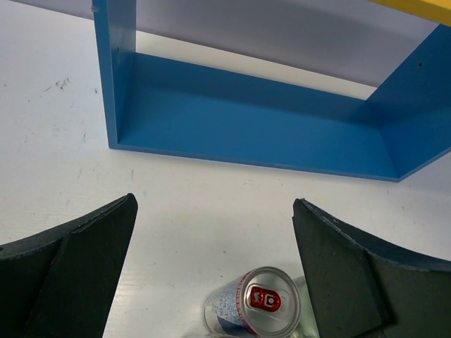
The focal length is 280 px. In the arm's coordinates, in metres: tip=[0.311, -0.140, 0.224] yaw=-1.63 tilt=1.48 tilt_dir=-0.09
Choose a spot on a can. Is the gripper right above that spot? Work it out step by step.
Can: pixel (258, 304)
Going straight down, the gripper lands at: (164, 283)
Offset right in the image ~ 0.058 m
Offset up in the image ~ -0.038 m
Image right, in the arm's axes = (cos(yaw), sin(yaw)) = (cos(-1.63), sin(-1.63)) = (-0.059, -0.998)
Image up, in the arm's axes = (-sin(yaw), cos(yaw)) = (0.998, -0.059)
Move = offset right * image right + offset up * image up = 0.058 * (-0.059, -0.998) + (-0.038) * (0.998, -0.059) = (-0.041, -0.056) m
Target = tip + move = (0.311, -0.140) + (-0.041, -0.056) = (0.270, -0.196) m
Distance to move = sqrt((-0.041)**2 + (-0.056)**2) = 0.069 m
Lined up (within 0.02 m)? 0.069 >= 0.02, so no
